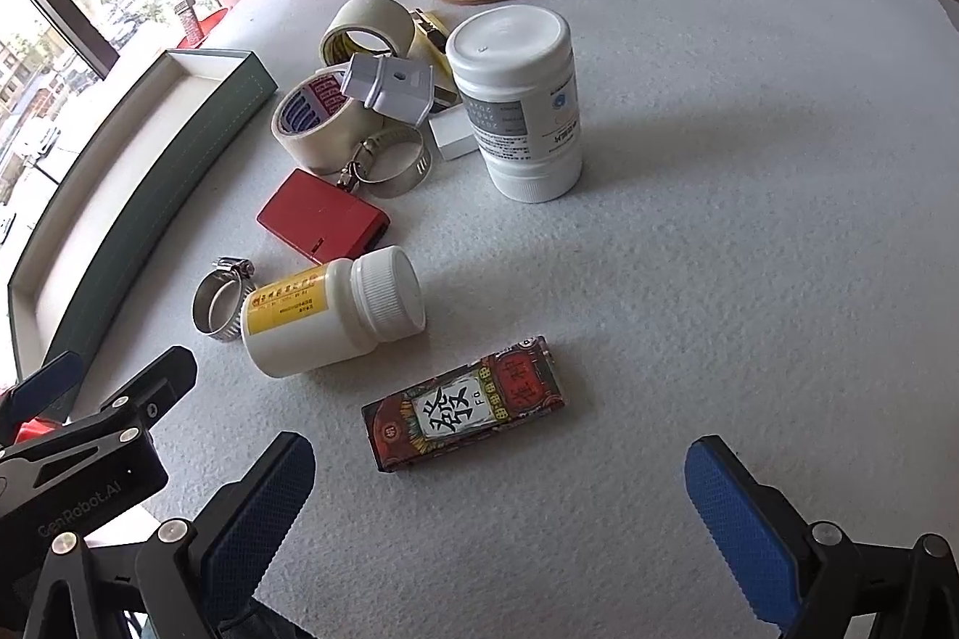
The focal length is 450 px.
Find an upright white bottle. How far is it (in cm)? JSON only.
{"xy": [519, 103], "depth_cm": 12.4}
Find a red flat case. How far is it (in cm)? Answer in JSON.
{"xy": [323, 223], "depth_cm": 18.1}
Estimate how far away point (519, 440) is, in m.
0.14
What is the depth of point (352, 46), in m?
0.22
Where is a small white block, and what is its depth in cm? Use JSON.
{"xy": [453, 135], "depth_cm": 18.5}
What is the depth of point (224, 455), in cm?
16.1
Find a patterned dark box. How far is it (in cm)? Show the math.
Pixel: (468, 404)
Endpoints: (449, 371), (475, 439)
Apparent size = √((475 - 449)² + (439 - 371)²) = 73 px
True size ≈ 2.4 cm
Depth = focal length × true size / apparent size = 450 × 2.4 / 73 = 14.8 cm
